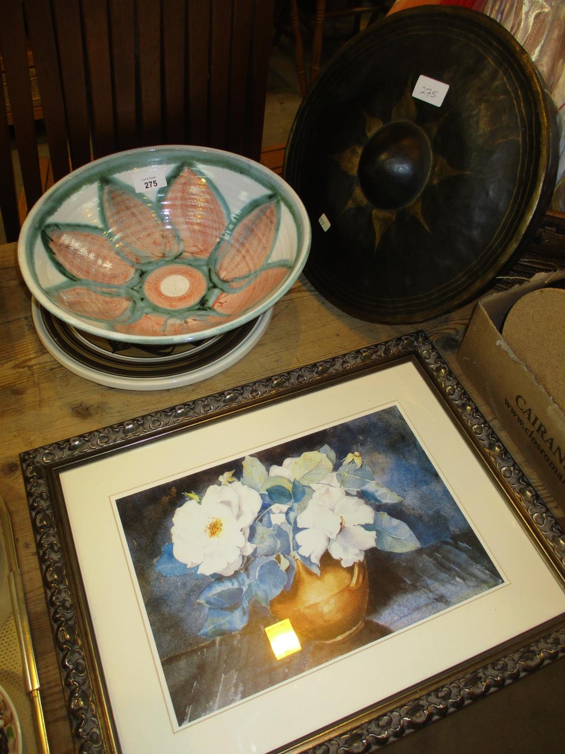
The real-world width of the round bronze gong at x=421, y=164 is close to 16 inches.
At its longest, the large ceramic bowl measures roughly 15 inches.
